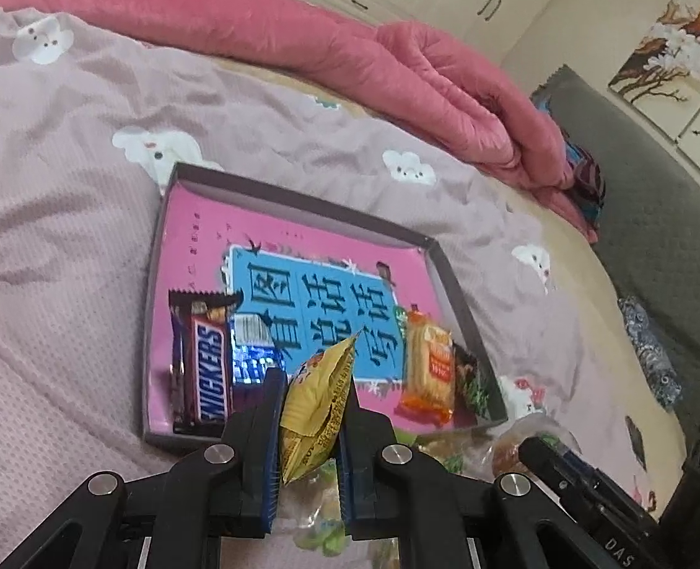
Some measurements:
[request] between the surface at [48, 498] and the surface at [454, 111] which is further from camera
Tell me briefly.
[reply] I'd go with the surface at [454, 111].
[request] Give a pixel on the orange crackers, and its distance along the optical axis in centimetres.
[reply] [428, 371], 30.7cm
[request] Does this frame include the tray? Return a boolean.
[reply] true
[request] what is the distance from camera to the surface at [117, 319] minus the distance to the yellow packet near [313, 408]
Tell me briefly.
[reply] By about 12.2cm.
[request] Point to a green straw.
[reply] I can't answer that: there isn't a green straw in the photo.
[request] What's the depth to the surface at [487, 17]? Tell me briefly.
[reply] It's roughly 218.5cm from the lens.
